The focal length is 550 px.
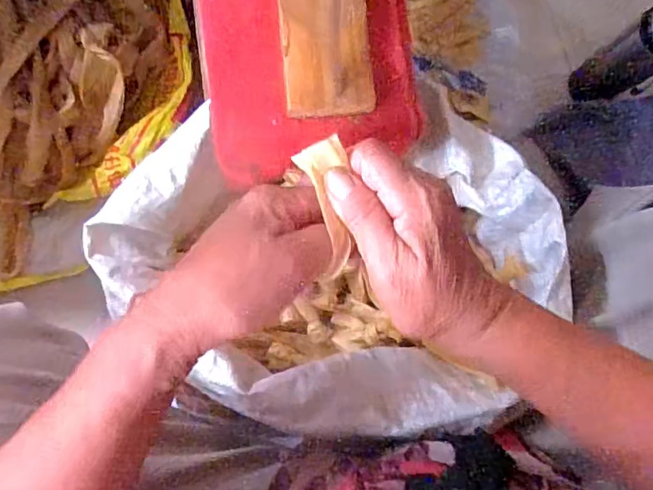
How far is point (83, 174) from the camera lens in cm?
75.0

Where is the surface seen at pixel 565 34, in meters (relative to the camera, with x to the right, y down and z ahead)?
(0.388, -0.341, 0.894)

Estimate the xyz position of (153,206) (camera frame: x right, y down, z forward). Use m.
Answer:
(-0.132, -0.029, 0.419)

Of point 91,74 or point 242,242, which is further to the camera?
point 91,74

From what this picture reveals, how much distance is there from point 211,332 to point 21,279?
1.939 feet

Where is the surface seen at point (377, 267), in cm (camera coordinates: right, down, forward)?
(2.5, 1.1, 27.2)

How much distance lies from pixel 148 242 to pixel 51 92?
15.97 inches

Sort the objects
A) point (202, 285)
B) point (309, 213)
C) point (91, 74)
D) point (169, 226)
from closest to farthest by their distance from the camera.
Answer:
point (202, 285) < point (309, 213) < point (169, 226) < point (91, 74)

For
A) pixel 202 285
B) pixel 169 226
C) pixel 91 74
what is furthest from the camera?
pixel 91 74

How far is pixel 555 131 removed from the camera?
0.793 m

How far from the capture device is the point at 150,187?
41.9 centimetres

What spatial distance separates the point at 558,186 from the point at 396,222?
1.829 feet

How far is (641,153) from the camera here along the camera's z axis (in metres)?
0.713

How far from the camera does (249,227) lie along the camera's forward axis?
27.2 cm

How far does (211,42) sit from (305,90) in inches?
2.91

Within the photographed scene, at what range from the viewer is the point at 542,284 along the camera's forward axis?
41.2cm

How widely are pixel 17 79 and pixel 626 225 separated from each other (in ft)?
2.246

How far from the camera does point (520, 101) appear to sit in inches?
31.42

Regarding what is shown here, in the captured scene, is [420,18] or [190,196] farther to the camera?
[420,18]

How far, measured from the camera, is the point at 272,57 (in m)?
0.385

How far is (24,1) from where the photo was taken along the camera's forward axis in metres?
0.694

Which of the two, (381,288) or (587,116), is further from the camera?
(587,116)

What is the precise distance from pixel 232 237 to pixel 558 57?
818 mm
